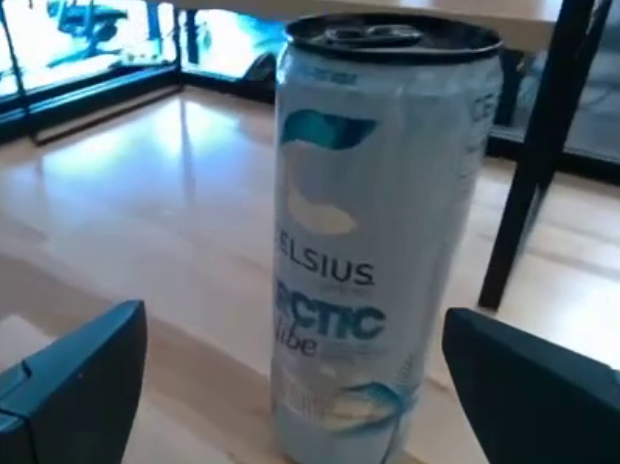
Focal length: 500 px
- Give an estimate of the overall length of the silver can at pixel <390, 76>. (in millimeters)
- 159 mm
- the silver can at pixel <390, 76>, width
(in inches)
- 2.0 in
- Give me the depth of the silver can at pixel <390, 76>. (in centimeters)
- 11.3 cm
